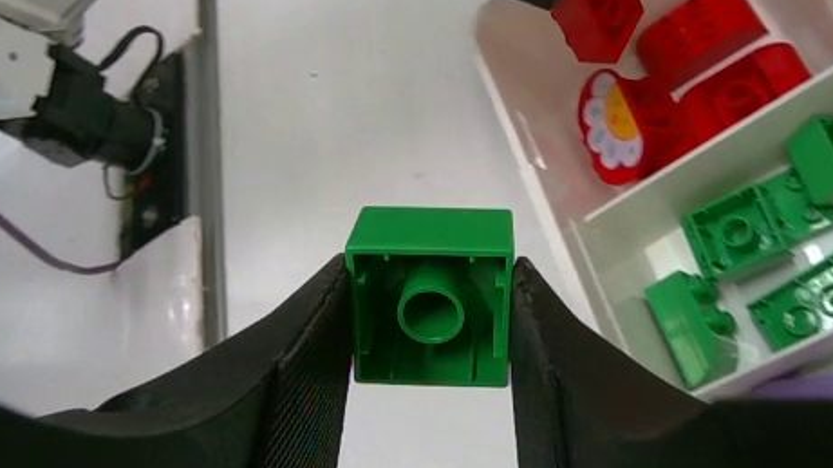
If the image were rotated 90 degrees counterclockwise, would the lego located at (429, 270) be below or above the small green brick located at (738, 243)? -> below
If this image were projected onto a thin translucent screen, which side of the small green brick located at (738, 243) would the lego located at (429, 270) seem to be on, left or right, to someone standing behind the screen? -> right
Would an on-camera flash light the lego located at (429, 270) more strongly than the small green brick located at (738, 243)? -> yes
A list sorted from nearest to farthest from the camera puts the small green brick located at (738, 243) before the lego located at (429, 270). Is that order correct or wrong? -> wrong
